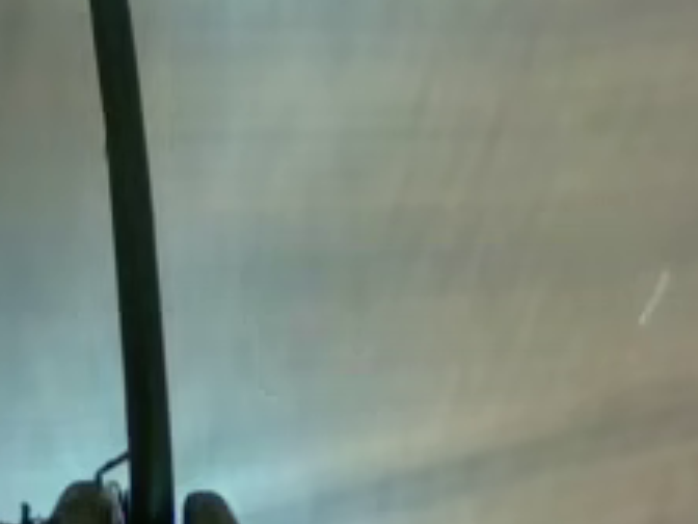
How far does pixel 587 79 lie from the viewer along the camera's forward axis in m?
0.20

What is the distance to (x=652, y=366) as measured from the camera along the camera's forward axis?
0.738 ft

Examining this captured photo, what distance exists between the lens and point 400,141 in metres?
0.19

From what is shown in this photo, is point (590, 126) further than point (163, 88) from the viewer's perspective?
Yes

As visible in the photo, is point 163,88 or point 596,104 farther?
point 596,104

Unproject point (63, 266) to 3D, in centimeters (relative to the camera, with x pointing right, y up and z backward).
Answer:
(-5.2, -0.1, -18.0)

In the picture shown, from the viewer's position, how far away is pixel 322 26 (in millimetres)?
182

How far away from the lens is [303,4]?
18.0cm

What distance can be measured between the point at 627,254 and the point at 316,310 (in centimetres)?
6.5

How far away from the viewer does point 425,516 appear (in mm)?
220

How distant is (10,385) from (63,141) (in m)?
0.05

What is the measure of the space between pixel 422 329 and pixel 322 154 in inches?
1.63

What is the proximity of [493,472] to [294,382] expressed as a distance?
0.05 metres

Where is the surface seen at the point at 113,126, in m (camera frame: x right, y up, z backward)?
(-0.042, 0.024, -0.175)

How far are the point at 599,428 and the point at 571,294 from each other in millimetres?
31

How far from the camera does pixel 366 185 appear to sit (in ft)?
0.64

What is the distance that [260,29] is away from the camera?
0.18 meters

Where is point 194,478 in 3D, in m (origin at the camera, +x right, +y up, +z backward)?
(-0.031, -0.042, -0.201)

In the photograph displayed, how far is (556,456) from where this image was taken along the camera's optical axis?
22.5cm

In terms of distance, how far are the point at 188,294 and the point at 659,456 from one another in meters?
0.11
